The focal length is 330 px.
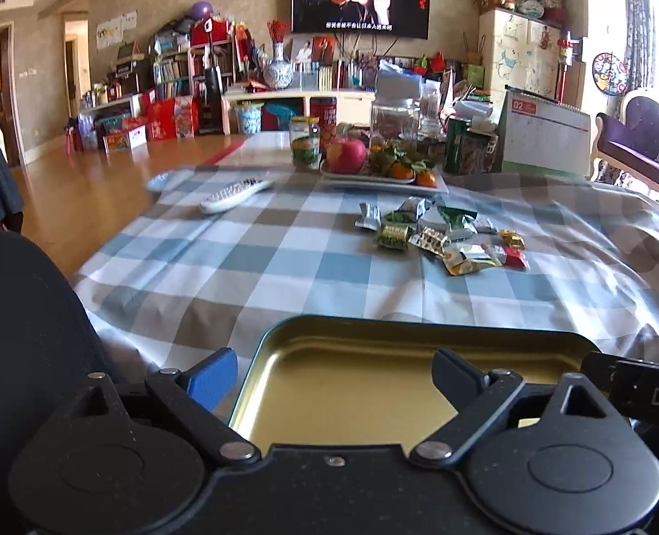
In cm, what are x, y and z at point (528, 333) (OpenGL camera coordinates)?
(17.5, -5.8, -25.3)

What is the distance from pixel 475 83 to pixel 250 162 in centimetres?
248.3

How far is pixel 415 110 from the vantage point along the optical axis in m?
0.756

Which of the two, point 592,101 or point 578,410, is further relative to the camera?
point 592,101

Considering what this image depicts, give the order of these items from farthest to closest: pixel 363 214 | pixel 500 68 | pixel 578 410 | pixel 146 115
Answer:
pixel 146 115
pixel 500 68
pixel 363 214
pixel 578 410

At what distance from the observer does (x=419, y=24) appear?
2280 mm

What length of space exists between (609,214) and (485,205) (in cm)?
31.4

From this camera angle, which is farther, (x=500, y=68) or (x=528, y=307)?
(x=500, y=68)

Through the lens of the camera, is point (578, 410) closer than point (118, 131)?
Yes

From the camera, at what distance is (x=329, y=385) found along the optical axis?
0.257 m

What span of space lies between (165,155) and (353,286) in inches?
95.81

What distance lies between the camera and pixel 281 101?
2.476 m

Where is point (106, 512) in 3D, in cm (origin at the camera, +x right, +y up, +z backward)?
(-3.8, -4.1, -3.5)

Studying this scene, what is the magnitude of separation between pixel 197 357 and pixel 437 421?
225mm

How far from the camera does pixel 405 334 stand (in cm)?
27.2

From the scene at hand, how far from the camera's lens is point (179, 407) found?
0.073m

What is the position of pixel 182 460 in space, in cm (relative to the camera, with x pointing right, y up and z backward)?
(-2.9, -3.7, -5.3)

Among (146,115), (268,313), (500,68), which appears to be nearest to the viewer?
(268,313)

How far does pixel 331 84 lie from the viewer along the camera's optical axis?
2592 mm

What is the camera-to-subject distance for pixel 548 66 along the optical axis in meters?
1.993

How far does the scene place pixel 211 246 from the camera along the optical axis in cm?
45.4

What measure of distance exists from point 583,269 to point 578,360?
0.812 ft

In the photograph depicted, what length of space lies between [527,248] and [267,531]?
0.533 meters
